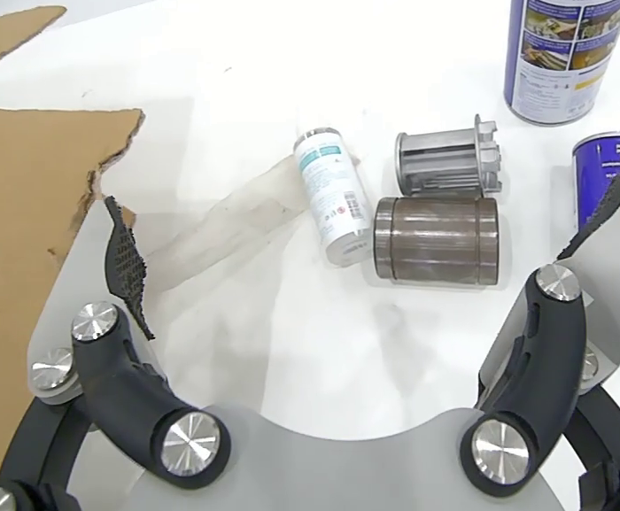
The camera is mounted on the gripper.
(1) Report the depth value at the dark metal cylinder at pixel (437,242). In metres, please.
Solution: It's 0.242 metres away.
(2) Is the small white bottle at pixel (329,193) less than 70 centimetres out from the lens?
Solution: yes
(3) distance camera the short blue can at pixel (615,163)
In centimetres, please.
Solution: The short blue can at pixel (615,163) sits about 21.6 centimetres away.
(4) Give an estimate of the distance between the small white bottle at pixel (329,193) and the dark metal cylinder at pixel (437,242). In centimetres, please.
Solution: approx 8.5 centimetres
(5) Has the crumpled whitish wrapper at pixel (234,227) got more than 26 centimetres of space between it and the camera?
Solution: yes
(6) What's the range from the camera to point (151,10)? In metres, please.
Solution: It's about 0.488 metres away.
